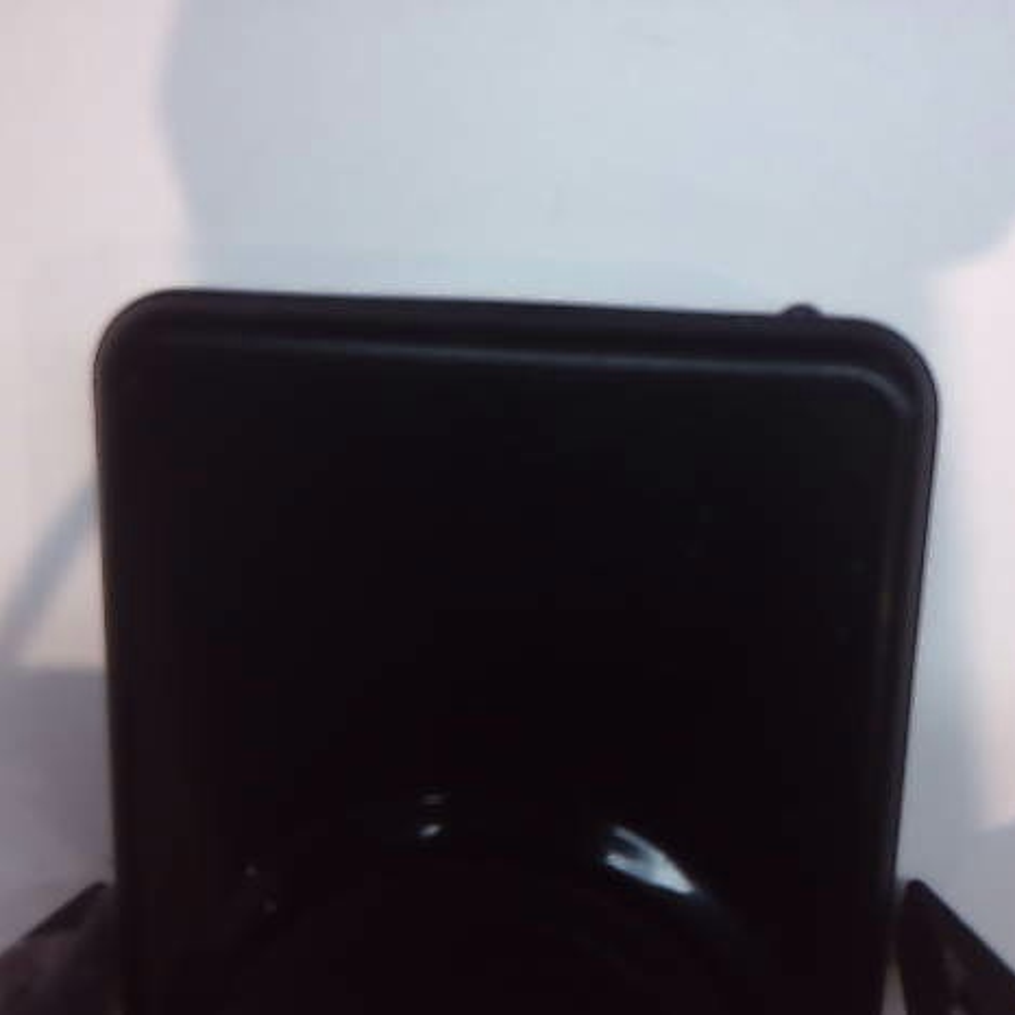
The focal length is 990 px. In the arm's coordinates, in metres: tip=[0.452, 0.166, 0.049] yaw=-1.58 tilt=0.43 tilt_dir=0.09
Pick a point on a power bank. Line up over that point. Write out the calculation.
Power bank: at (517, 654)
Going straight down, the gripper lands at: (510, 905)
Gap right in the image ≈ 0.002 m
Gap up in the image ≈ 0.028 m
Image right, in the arm's axes = (cos(yaw), sin(yaw)) = (cos(-1.58), sin(-1.58)) = (-0.009, -1.000)
Image up, in the arm's axes = (-sin(yaw), cos(yaw)) = (1.000, -0.009)
Move = gap right × image right + gap up × image up = 0.002 × (-0.009, -1.000) + 0.028 × (1.000, -0.009) = (0.028, -0.002) m
Target = tip + move = (0.452, 0.166) + (0.028, -0.002) = (0.480, 0.164) m
Distance to move = √(0.028² + (-0.002)²) = 0.028 m
Lined up to begin with (within 0.02 m)? 0.028 ≥ 0.02, so no
